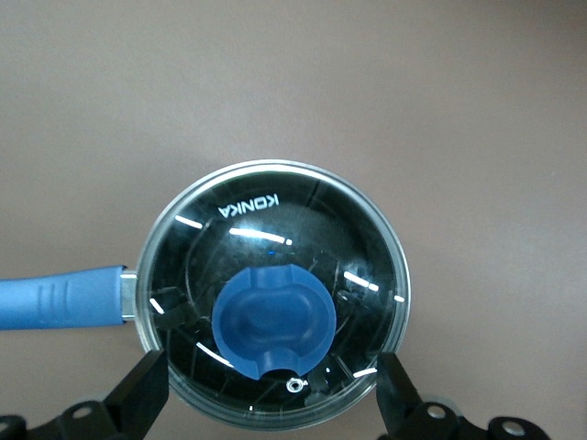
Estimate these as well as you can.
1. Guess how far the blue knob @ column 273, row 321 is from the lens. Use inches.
7.2 in
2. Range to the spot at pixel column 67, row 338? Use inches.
11.9 in
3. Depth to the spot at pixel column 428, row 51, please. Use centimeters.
30.9 cm
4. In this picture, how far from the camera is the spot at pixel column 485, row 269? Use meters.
0.321 m
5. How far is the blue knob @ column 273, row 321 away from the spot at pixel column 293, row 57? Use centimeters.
22.7 cm
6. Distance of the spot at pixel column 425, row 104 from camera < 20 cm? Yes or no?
No
